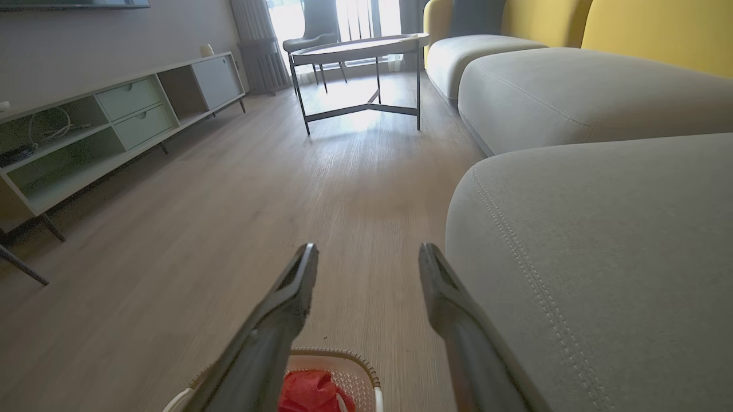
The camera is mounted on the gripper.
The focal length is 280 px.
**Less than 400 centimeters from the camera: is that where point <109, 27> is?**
Yes.

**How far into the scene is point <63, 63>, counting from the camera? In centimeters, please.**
149.7 centimeters.

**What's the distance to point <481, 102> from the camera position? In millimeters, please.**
1105 millimeters.

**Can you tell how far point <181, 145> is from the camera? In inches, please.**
78.9 inches.

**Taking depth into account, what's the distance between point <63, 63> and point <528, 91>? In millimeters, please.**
2314 millimeters.

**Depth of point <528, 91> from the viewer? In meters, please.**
0.773 meters.

